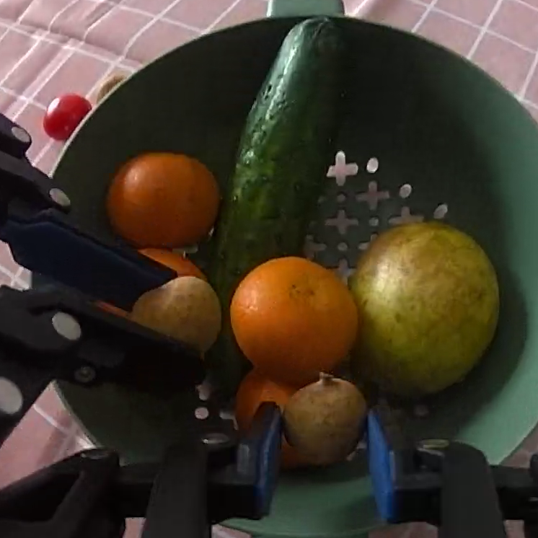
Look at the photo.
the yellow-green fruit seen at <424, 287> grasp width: 5.1 centimeters.
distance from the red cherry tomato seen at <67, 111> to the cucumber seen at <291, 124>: 14.8 centimeters.
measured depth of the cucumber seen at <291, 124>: 19.4 centimeters.
